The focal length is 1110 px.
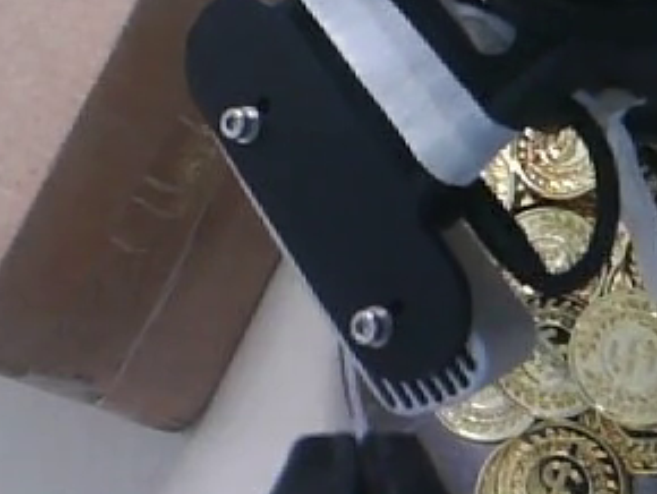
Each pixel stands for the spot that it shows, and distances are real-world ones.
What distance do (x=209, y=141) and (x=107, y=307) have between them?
5.2 centimetres

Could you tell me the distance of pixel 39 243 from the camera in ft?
0.870

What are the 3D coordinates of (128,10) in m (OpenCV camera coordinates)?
(-0.048, -0.057, 0.267)

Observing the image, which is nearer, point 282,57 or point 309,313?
point 282,57

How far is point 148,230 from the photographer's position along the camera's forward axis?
29.3 centimetres

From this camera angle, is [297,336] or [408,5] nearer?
[408,5]

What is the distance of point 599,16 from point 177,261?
6.71 inches

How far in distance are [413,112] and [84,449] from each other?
0.226 m

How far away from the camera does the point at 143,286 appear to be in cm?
29.9

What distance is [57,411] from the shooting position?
0.374 meters

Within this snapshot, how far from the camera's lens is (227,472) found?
0.339m

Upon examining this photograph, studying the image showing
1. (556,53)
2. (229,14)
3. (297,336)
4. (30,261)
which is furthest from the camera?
(297,336)

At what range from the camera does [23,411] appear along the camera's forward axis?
1.249 ft

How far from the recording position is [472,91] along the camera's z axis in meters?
0.175

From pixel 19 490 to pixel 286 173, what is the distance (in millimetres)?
228

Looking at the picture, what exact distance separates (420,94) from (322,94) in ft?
0.055

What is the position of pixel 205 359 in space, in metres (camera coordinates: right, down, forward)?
(-0.037, 0.034, 0.336)

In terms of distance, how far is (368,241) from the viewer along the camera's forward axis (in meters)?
0.180

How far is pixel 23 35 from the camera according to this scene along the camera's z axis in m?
0.280

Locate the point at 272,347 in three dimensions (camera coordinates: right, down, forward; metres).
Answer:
(-0.017, 0.031, 0.345)

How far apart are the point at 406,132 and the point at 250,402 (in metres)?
0.182

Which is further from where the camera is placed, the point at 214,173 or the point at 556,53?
the point at 214,173

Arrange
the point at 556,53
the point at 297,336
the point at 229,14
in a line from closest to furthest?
the point at 556,53, the point at 229,14, the point at 297,336
